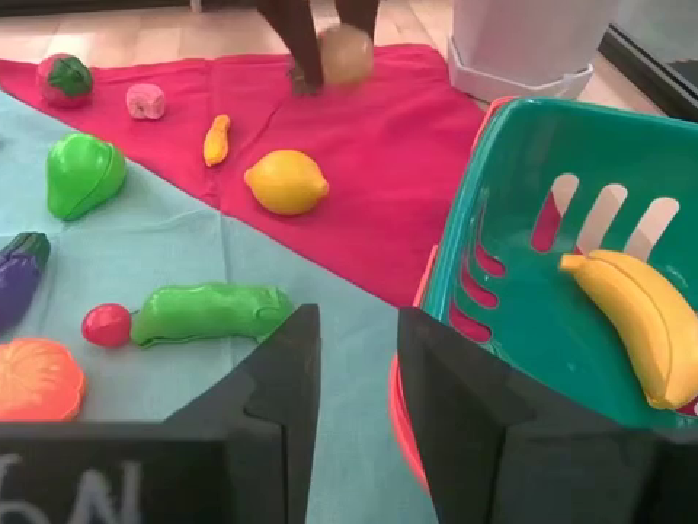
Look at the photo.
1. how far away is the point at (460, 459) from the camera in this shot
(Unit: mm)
Roughly 76 mm
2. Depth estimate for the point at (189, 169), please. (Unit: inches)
Roughly 13.9 in
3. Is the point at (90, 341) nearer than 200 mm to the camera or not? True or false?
False
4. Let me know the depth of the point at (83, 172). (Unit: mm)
Roughly 302 mm
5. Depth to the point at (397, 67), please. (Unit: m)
Roughly 0.465 m
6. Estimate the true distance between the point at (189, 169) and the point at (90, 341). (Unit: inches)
Roughly 6.1 in
